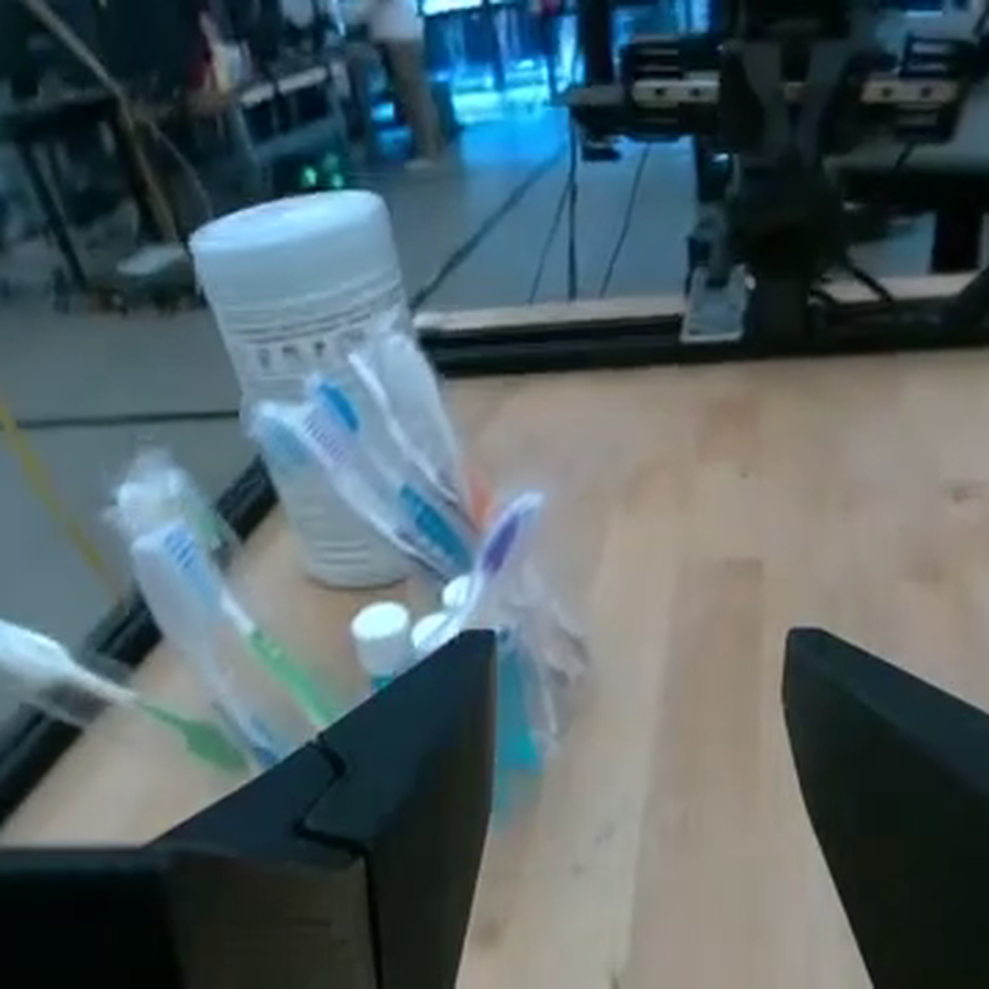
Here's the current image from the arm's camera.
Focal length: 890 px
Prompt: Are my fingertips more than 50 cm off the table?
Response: No.

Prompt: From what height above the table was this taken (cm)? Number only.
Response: 30.2

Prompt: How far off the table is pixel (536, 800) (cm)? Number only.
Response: 0.0

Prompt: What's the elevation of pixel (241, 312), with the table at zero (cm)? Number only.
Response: 17.3

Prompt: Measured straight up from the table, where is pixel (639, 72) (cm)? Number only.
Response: 24.4

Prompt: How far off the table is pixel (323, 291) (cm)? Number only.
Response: 17.7

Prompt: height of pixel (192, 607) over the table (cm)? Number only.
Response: 13.2

